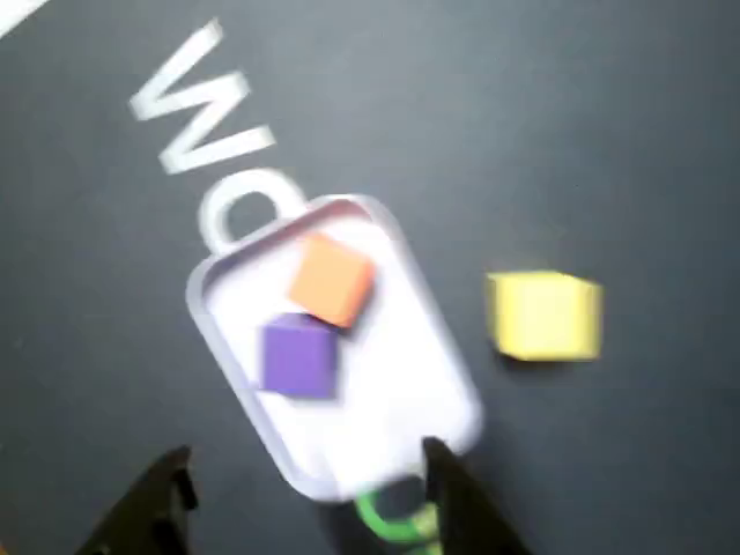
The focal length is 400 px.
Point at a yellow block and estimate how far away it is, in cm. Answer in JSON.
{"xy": [544, 313], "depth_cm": 13.3}
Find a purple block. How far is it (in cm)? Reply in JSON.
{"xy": [298, 357], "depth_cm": 15.1}
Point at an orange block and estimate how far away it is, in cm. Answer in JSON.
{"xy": [332, 279], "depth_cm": 14.6}
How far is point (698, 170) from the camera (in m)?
0.143
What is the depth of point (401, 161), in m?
0.151
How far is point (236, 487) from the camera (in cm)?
18.3
